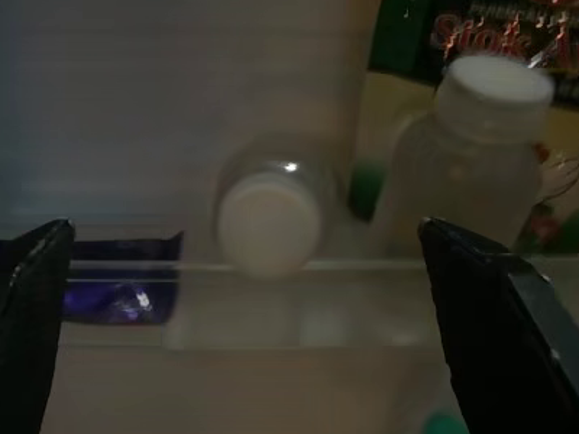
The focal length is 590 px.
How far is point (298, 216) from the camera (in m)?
0.24
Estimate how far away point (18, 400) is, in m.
0.08
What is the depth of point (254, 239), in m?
0.25
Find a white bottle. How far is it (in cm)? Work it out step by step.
Location: (462, 162)
Edges: (397, 141), (539, 187)
Size in pixels = sqrt((539 - 397)^2 + (187 - 141)^2) = 149 px
True size ≈ 5.7 cm
Distance = focal length * true size / size in pixels = 590 * 5.7 / 149 = 22.6 cm
